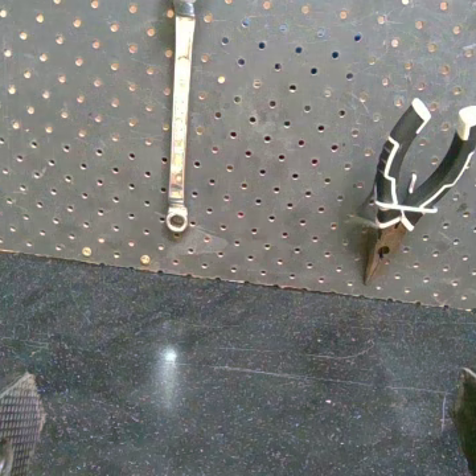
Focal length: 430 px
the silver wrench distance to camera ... 0.351m
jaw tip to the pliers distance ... 0.260m
